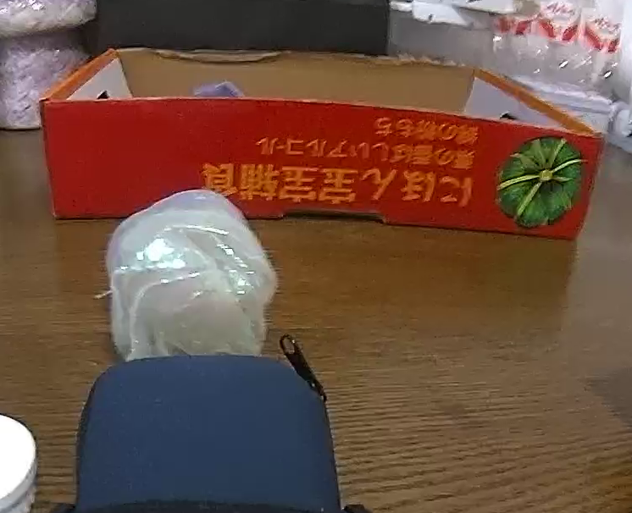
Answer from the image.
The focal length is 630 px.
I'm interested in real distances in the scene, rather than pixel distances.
[INFO] direct distance the point at (87, 358)–the point at (333, 311): 108 mm
[INFO] the point at (56, 243) z-depth: 325 mm
[INFO] the point at (376, 117) / the point at (242, 32) distance: 254 mm
[INFO] the point at (204, 454) distance from lens: 140 mm
[INFO] the point at (242, 32) distance from lens: 542 mm
